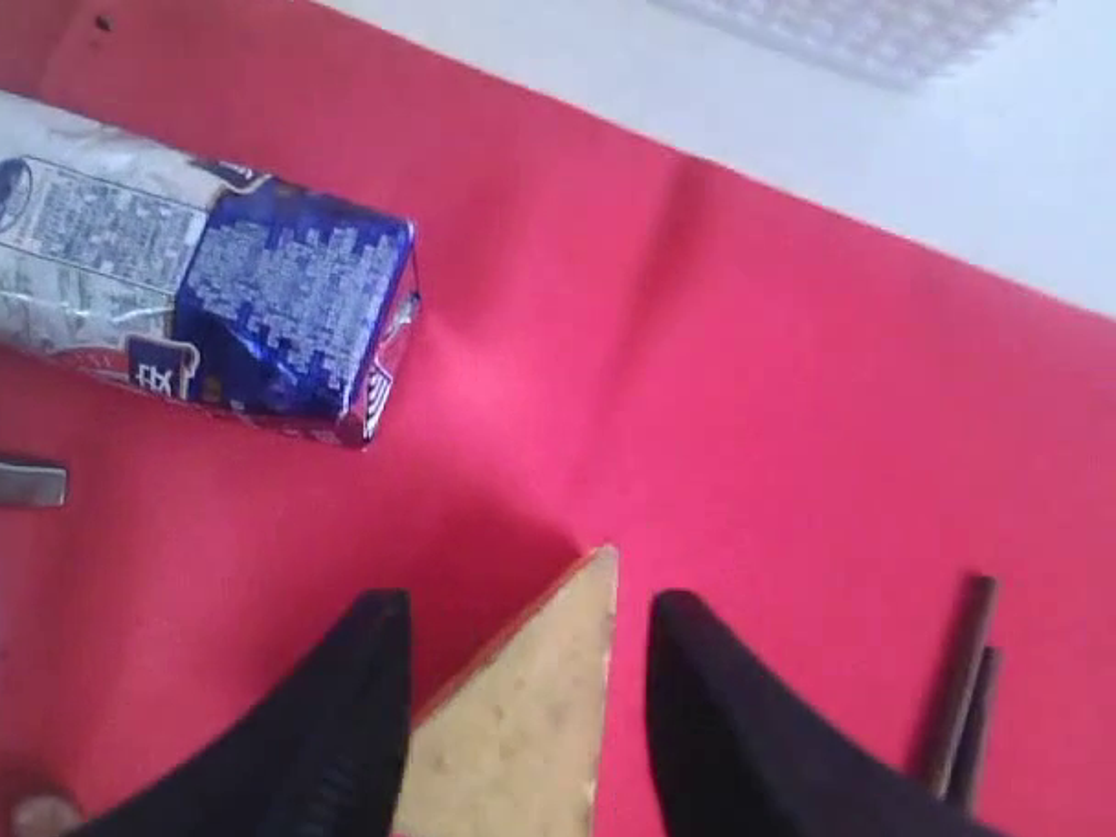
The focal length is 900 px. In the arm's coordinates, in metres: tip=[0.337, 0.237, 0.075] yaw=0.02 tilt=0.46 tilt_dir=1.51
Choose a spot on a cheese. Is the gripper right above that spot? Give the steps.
Cheese: at (509, 753)
Where the gripper would land: (508, 587)
Gap right in the picture ≈ -0.001 m
Gap up in the picture ≈ -0.028 m
Picture right, in the arm's axes = (cos(yaw), sin(yaw)) = (cos(0.02), sin(0.02)) = (1.000, 0.020)
Picture up, in the arm's axes = (-sin(yaw), cos(yaw)) = (-0.020, 1.000)
Move = gap right * picture right + gap up * picture up = -0.001 * (1.000, 0.020) + (-0.028) * (-0.020, 1.000) = (0.000, -0.028) m
Target = tip + move = (0.337, 0.237) + (0.000, -0.028) = (0.337, 0.209) m
Distance to move = sqrt(0.000^2 + (-0.028)^2) = 0.028 m
Lined up (within 0.02 m)? 0.028 >= 0.02, so no
